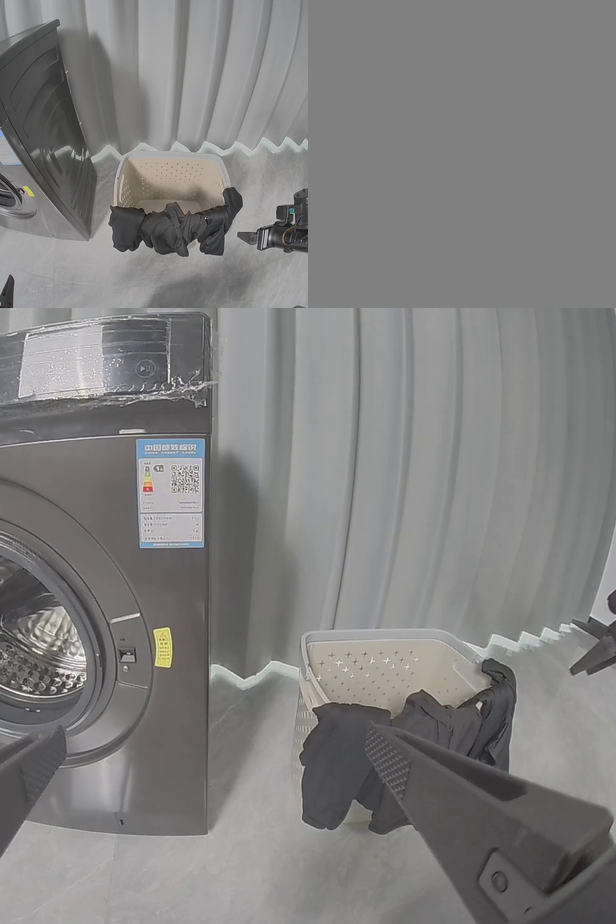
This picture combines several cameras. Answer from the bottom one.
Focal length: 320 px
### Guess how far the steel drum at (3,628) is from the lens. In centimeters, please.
52 cm

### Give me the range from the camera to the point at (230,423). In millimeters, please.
741 mm

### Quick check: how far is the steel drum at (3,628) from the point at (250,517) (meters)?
0.70 m

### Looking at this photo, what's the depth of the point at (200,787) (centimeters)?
49 cm

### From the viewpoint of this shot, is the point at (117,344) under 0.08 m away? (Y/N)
N

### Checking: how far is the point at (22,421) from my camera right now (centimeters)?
19 cm

